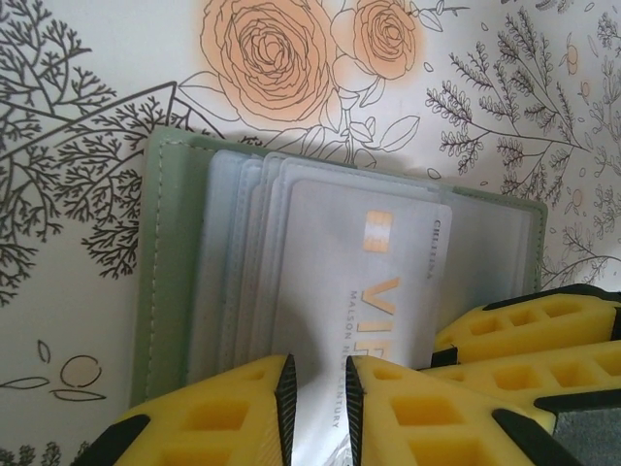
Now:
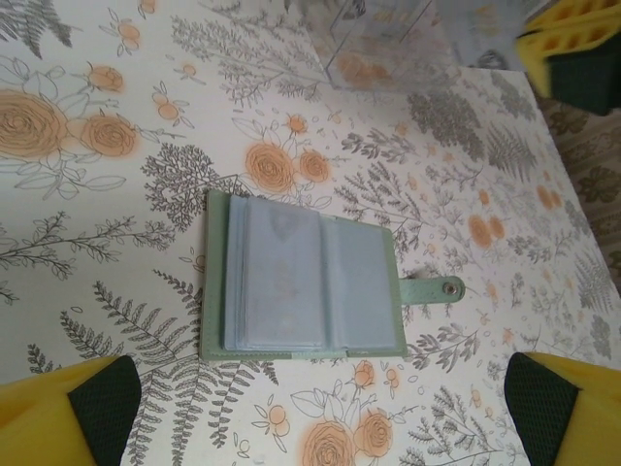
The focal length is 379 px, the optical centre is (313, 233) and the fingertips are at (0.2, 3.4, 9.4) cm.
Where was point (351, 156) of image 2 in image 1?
[469, 1]
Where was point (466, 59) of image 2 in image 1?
out of view
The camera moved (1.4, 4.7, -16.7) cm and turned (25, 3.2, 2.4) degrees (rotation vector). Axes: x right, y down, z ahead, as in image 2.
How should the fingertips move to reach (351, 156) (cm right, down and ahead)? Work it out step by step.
Same point in image 1: (469, 1)
Lens distortion: small
Without the rotation = (469, 1) rotated by (-25, -3.2, -2.4) degrees = (419, 188)
Disparity in x = 419 - 351 = 68 px
Pixels from centre = 419 - 313 = 106 px
Depth = (focal length · move right - pixels from centre · move ahead) / disparity = (379 · 1.4 - 106 · (-16.7)) / 68 = (530.6 - (-1770.2)) / 68 = 2300.8 / 68 = 33.8 cm
Right of the camera = (x - centre x) · depth / focal length = (351 - 313) · 33.8 / 379 = 3.4 cm
Down from the camera = (y - centre y) · depth / focal length = (156 - 233) · 33.8 / 379 = -6.9 cm
Offset = (right, down, depth) - fingertips = (3.4, -6.9, 33.8) - (0.2, 3.4, 9.4) = (3.2, -10.3, 24.4) cm
Is that point where the fingertips would close? no
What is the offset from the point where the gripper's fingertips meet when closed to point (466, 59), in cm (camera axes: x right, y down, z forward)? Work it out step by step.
Same point in image 1: out of view, so can't triangulate
Depth by eye ≈ 25.8 cm
Right of the camera ≈ 10.5 cm
Down from the camera ≈ -12.0 cm
Offset = (right, down, depth) - fingertips = (10.5, -12.0, 25.8) - (0.2, 3.4, 9.4) = (10.3, -15.4, 16.4) cm
Is that point where the fingertips would close? no
